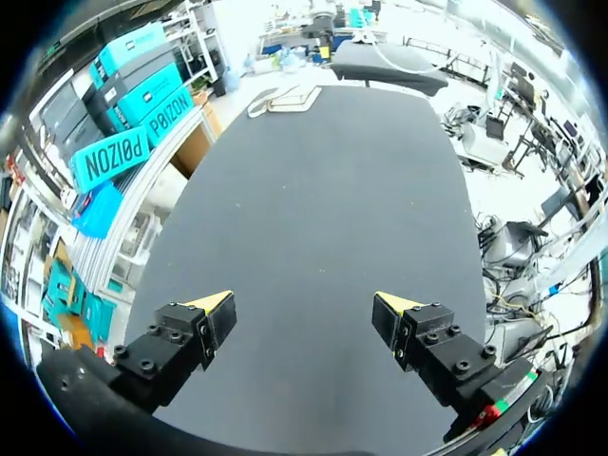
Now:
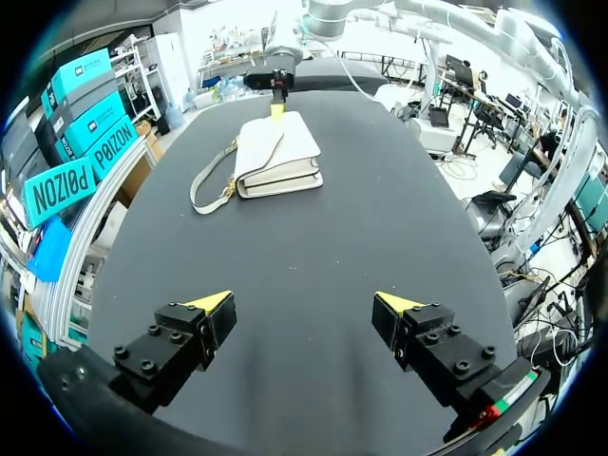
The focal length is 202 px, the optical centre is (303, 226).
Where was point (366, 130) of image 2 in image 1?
[412, 146]
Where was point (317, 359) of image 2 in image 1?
[319, 338]
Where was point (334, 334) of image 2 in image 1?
[336, 324]
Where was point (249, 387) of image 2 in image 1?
[267, 346]
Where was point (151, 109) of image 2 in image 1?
[208, 71]
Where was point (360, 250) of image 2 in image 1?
[374, 265]
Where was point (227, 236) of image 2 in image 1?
[274, 229]
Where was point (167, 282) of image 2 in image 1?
[219, 258]
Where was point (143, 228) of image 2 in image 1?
[201, 206]
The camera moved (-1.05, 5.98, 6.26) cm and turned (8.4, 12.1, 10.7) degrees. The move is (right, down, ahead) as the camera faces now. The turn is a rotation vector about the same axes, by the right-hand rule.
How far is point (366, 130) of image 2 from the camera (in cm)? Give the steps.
In image 1: (412, 146)
Lens distortion: too large to triangulate
Depth by eye ~ 43.7 cm
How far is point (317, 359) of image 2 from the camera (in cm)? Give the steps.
In image 1: (319, 338)
Lens distortion: too large to triangulate
Depth by eye ~ 17.3 cm
